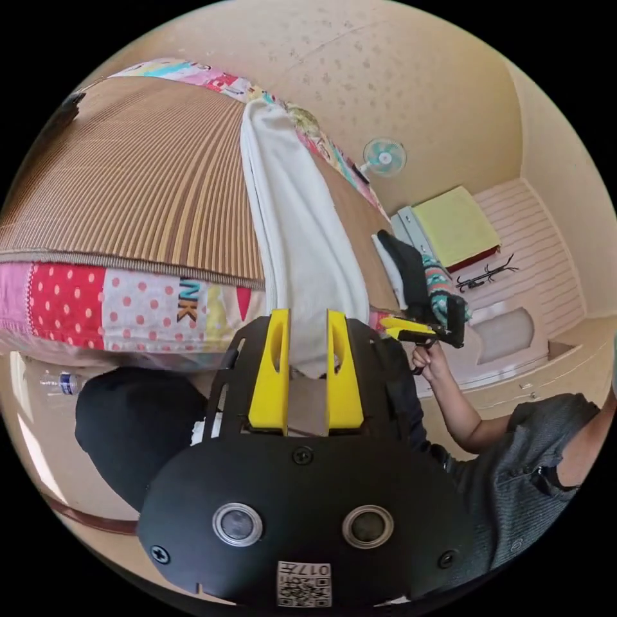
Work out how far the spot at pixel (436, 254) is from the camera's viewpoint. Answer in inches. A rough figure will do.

About 68 inches.

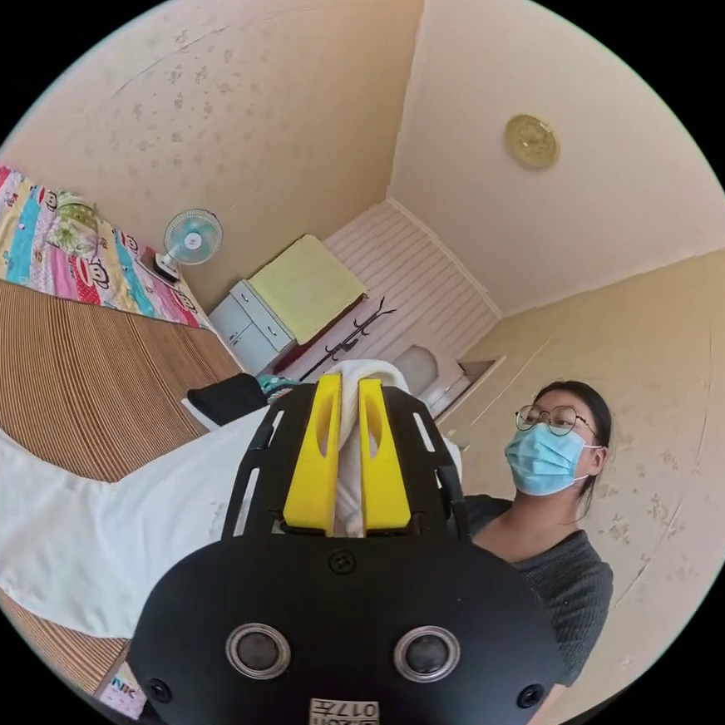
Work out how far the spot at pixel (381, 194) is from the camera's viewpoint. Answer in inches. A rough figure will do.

About 104 inches.

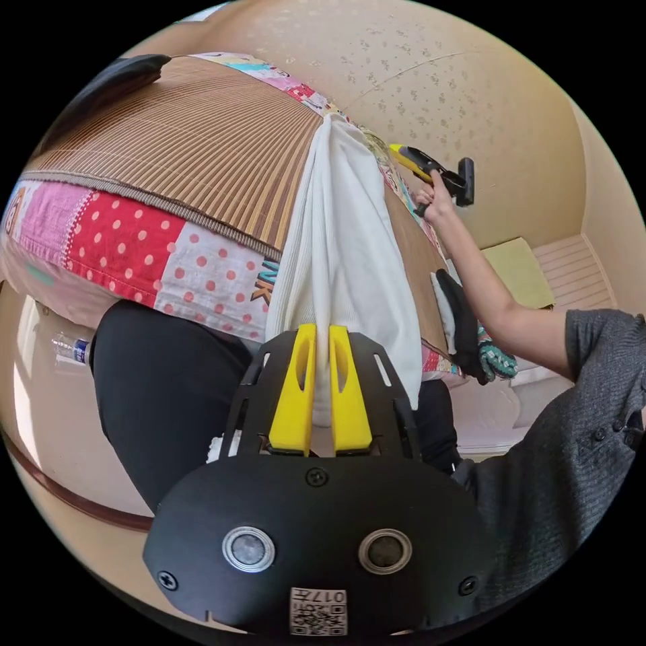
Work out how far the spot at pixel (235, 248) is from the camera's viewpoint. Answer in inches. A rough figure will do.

About 6 inches.

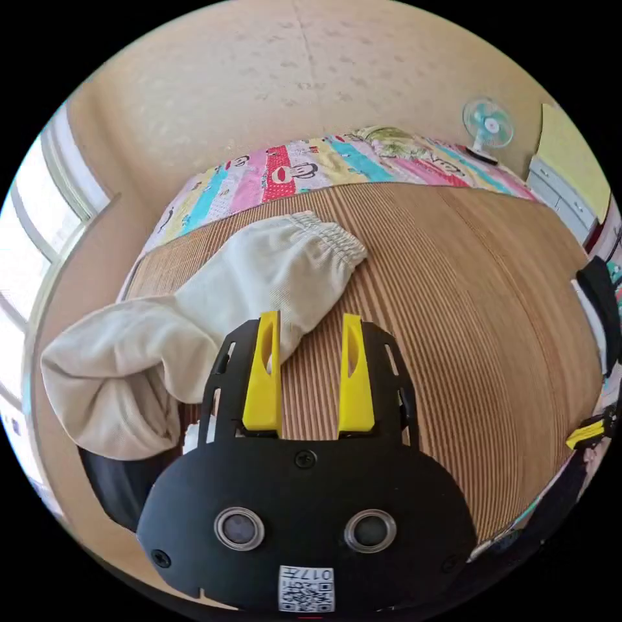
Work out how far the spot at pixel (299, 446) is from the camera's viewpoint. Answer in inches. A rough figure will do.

About 2 inches.

